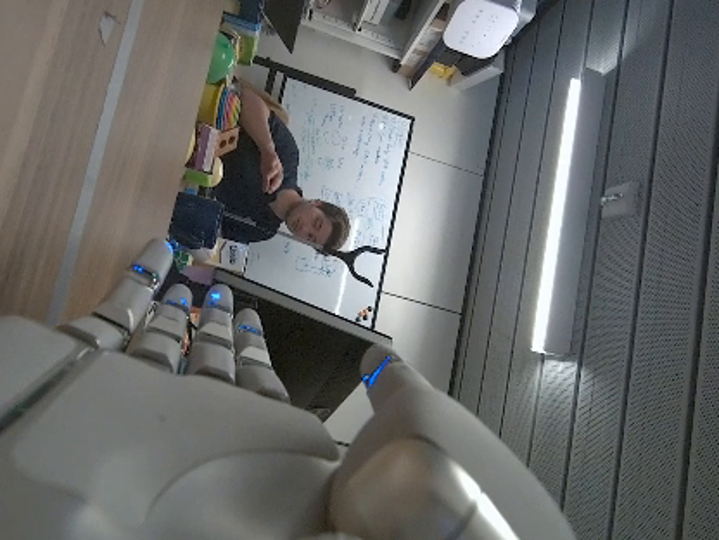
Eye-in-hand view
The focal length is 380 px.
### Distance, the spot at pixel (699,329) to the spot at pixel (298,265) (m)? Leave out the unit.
1.52

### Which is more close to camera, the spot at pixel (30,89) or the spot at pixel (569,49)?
spot at pixel (30,89)

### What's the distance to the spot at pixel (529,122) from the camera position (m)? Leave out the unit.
2.46

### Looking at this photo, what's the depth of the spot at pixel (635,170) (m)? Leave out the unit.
1.78

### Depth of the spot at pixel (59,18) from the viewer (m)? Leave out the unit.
0.16

